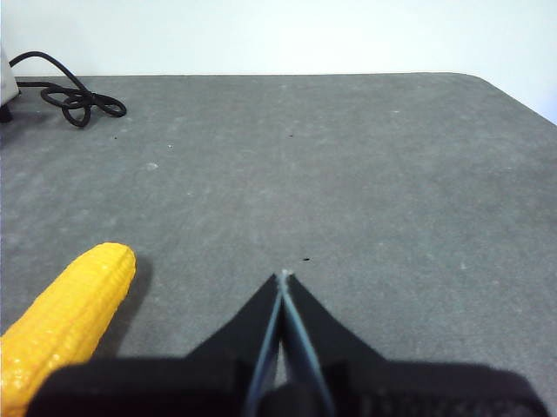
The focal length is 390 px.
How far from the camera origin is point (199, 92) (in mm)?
651

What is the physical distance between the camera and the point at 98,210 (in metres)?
0.368

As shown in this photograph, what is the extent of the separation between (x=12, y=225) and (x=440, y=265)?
366mm

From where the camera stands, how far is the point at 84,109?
0.522 meters

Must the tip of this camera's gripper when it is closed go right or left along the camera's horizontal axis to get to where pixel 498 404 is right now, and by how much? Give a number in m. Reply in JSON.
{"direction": "right", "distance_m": 0.029}

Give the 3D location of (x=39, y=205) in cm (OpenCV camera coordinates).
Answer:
(-23.2, -0.1, 37.3)

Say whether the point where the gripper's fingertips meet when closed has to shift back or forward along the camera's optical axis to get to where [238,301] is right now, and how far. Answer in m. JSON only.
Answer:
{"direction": "forward", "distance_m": 0.146}

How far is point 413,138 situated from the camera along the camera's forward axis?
1.677ft

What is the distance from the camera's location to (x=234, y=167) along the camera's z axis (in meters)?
0.442

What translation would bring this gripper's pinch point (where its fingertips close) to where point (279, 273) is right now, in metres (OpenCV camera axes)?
(-0.004, 0.025, 0.169)

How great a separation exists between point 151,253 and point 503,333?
0.864 feet

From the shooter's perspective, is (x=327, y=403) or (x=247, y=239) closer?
(x=327, y=403)

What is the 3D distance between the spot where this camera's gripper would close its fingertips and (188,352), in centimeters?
14.1

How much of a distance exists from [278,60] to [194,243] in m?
0.505

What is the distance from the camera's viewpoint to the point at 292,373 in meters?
0.105

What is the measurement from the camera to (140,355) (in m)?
0.241

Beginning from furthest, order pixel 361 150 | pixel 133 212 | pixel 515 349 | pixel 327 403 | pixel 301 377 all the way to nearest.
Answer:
pixel 361 150 > pixel 133 212 > pixel 515 349 > pixel 301 377 > pixel 327 403

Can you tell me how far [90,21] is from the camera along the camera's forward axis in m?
0.671

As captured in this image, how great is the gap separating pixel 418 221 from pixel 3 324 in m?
0.330

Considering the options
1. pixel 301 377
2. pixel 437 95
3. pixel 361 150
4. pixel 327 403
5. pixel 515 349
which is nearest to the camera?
pixel 327 403

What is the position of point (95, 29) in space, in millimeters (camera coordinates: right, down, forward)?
(-327, -306, 679)

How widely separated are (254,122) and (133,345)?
37.3 centimetres

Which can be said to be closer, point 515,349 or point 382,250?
point 515,349

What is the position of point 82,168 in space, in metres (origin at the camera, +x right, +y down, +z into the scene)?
(-0.224, -0.043, 0.434)

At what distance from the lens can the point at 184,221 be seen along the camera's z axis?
0.356 m

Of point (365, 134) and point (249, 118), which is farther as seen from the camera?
point (249, 118)

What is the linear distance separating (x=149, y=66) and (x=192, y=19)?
0.389 feet
